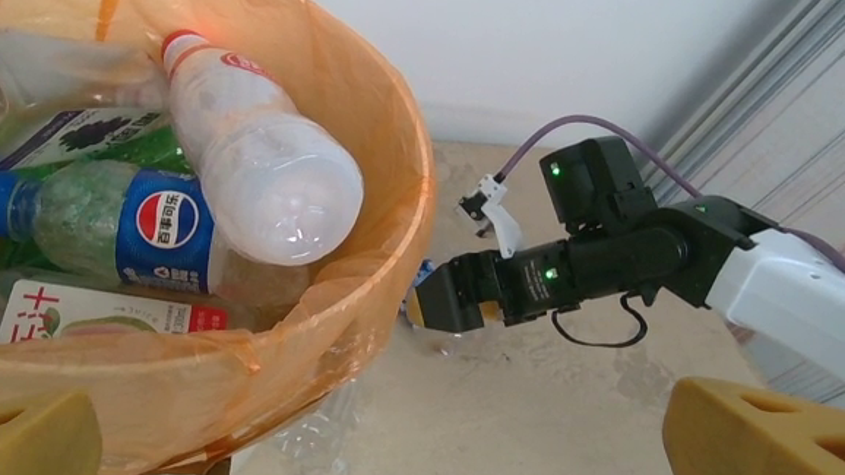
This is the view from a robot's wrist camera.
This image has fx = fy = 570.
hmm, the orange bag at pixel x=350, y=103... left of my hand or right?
left
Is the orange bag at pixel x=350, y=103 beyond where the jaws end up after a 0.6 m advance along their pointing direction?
no
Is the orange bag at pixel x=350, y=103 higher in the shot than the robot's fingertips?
yes
